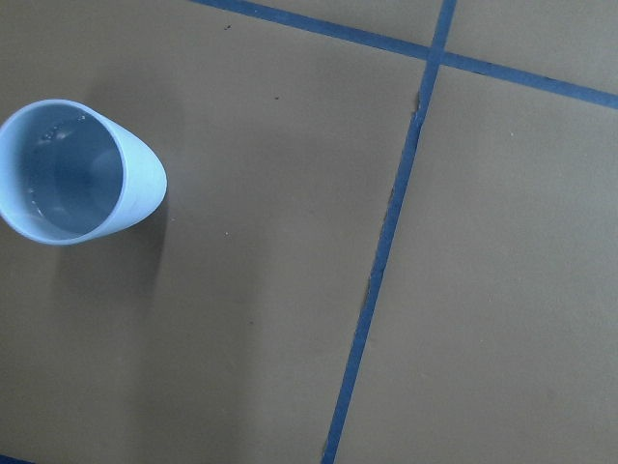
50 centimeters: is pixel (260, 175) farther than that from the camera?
Nope.
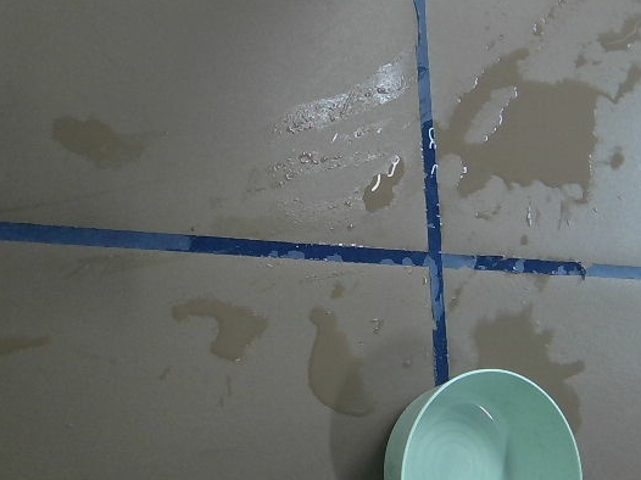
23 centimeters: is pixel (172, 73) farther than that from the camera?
Yep.
